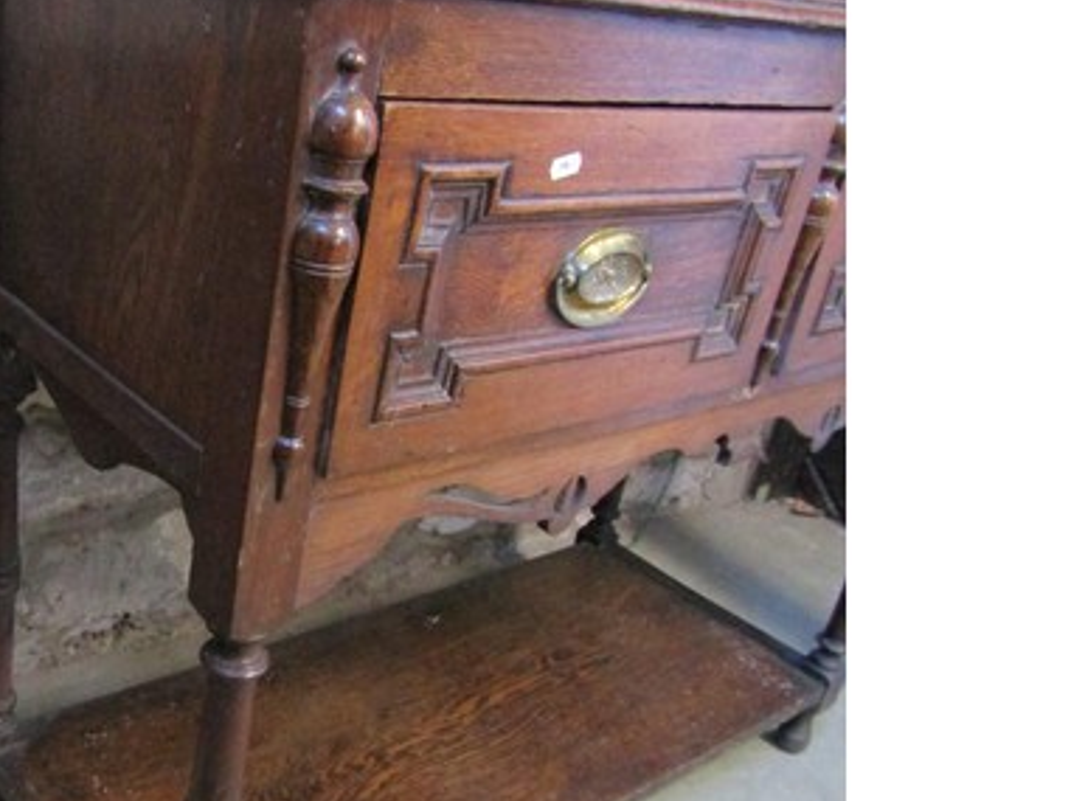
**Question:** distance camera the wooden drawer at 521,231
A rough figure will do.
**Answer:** 1.3 m

